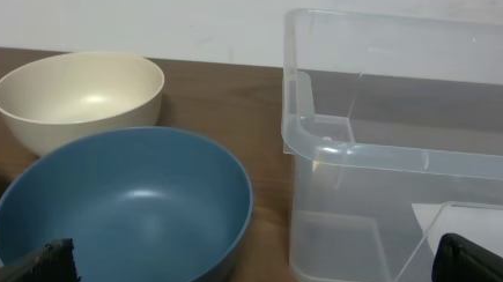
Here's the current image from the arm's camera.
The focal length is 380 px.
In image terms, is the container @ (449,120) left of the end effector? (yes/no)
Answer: No.
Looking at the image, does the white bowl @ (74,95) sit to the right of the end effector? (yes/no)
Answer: No.
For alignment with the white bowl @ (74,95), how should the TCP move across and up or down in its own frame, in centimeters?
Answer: The gripper should go 21.1 centimeters to the left and 9.8 centimeters down.
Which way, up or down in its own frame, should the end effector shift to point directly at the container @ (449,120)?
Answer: To aim directly at the container @ (449,120), the end effector must shift, in its own frame, down.
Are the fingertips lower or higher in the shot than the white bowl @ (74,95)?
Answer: In the shot, the fingertips appear lower than the white bowl @ (74,95).
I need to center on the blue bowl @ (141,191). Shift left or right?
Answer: Going by the photo, left.
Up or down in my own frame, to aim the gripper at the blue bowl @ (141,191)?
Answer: To aim directly at the blue bowl @ (141,191), the end effector must shift, in its own frame, down.
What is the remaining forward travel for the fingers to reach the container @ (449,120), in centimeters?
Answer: The container @ (449,120) is 32.8 centimeters ahead.
